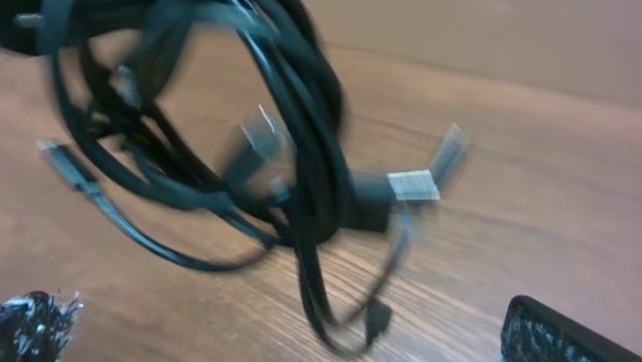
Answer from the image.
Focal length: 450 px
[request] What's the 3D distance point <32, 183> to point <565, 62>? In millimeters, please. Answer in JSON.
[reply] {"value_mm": 750}
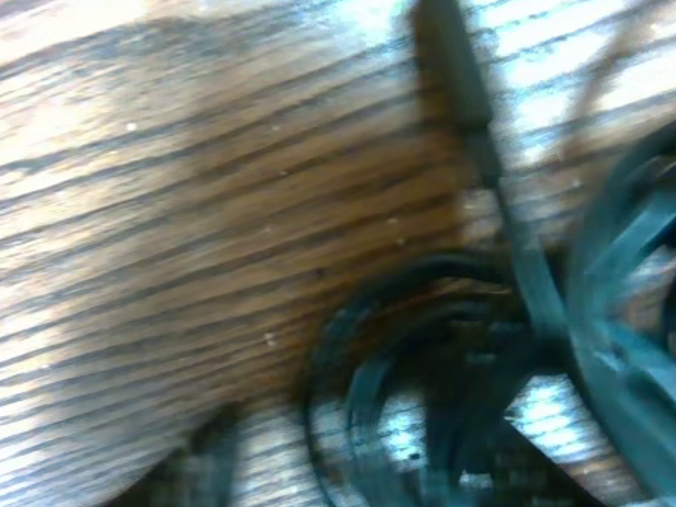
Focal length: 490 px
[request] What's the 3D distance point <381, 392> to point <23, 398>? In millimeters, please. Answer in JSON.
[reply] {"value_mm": 70}
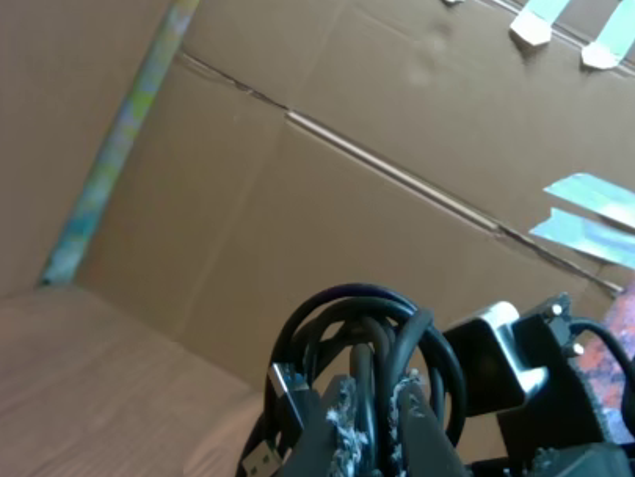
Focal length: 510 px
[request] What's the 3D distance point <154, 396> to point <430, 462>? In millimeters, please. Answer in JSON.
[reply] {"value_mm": 769}
